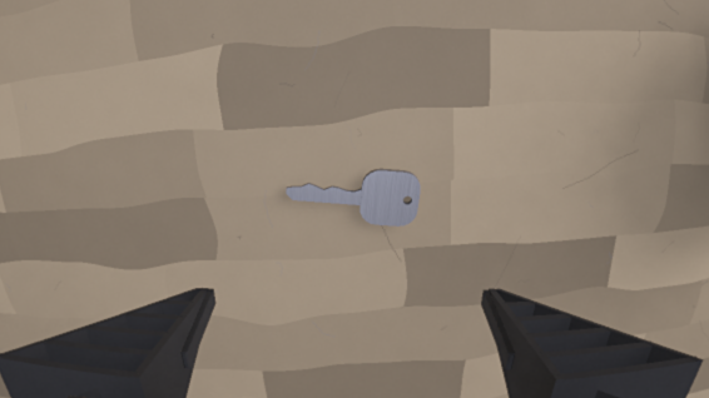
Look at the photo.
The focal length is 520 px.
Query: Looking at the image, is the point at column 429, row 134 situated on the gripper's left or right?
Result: right
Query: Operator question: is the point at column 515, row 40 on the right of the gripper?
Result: yep
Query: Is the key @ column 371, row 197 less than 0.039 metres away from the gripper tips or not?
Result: nope
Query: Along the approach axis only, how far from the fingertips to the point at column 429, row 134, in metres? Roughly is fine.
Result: approximately 0.09 metres
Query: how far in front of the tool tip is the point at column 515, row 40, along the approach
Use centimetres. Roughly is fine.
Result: approximately 9 centimetres
